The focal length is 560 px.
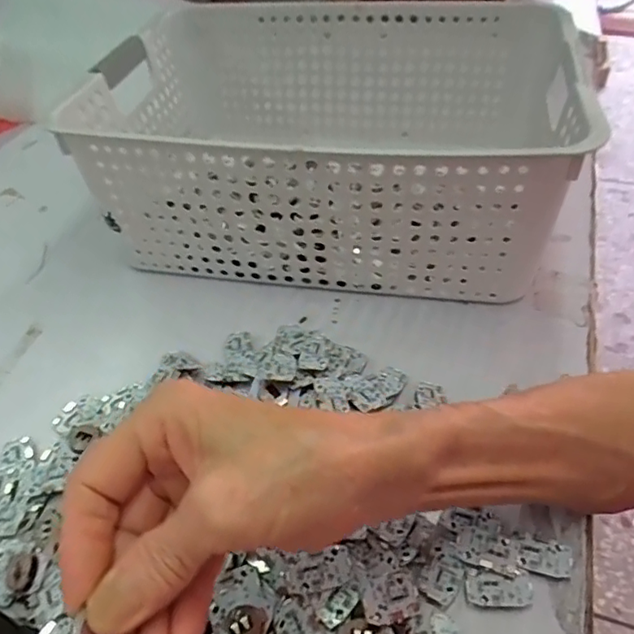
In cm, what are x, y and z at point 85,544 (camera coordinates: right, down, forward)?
(-7.7, 7.6, 18.1)

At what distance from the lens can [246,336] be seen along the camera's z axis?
0.380 metres

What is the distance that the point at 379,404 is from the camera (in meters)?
0.315

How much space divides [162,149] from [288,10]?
10.20 inches

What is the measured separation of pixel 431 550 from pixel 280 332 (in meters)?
0.169

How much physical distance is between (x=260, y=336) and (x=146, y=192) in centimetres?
12.4

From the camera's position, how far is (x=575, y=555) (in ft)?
0.879

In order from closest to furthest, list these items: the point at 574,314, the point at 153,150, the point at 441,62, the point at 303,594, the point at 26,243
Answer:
the point at 303,594
the point at 153,150
the point at 574,314
the point at 26,243
the point at 441,62

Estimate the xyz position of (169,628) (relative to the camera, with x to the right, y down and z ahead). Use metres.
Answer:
(-0.050, 0.105, 0.184)

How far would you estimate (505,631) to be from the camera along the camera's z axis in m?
0.246

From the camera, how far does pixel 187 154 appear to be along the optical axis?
0.343 metres

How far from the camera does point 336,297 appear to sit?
1.361 feet

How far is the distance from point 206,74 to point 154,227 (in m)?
0.230

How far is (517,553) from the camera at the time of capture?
0.871ft

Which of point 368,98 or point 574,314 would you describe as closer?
point 574,314

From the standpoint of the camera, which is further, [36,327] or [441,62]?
[441,62]

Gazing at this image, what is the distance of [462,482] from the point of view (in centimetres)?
22.2

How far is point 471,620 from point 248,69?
1.706ft

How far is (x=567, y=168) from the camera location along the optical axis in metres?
0.307

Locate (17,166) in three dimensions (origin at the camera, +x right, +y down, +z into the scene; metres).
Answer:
(-0.314, -0.158, 0.582)

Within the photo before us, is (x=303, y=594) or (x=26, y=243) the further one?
(x=26, y=243)

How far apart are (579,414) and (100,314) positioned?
0.323 m

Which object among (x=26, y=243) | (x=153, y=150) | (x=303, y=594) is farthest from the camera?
(x=26, y=243)
